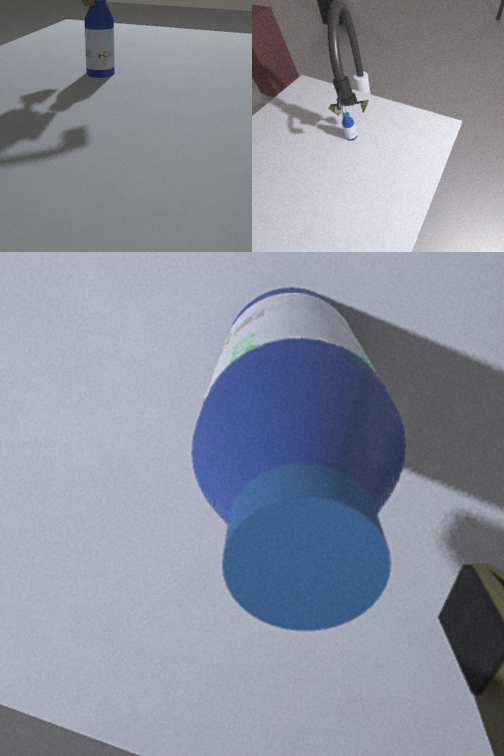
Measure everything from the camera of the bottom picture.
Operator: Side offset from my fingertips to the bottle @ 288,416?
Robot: 0.8 in to the right
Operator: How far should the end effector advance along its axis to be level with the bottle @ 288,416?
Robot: approx. 0.9 in
